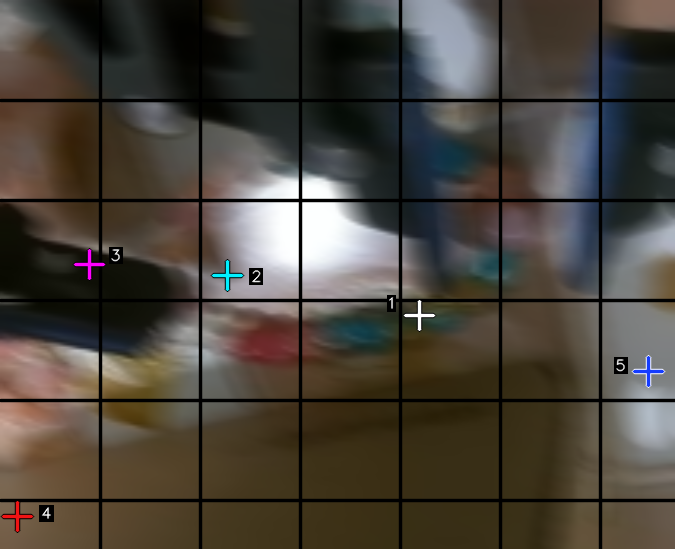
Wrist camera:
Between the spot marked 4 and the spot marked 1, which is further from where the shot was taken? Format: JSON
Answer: {"estimate": "spot marked 4"}
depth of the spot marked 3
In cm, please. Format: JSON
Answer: {"estimate_cm": 14.2}
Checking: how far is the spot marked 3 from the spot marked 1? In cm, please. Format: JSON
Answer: {"estimate_cm": 8.2}
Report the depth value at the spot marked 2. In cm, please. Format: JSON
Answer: {"estimate_cm": 16.6}
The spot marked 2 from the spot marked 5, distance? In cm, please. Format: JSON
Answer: {"estimate_cm": 11.2}
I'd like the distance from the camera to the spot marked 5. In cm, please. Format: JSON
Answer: {"estimate_cm": 12.7}
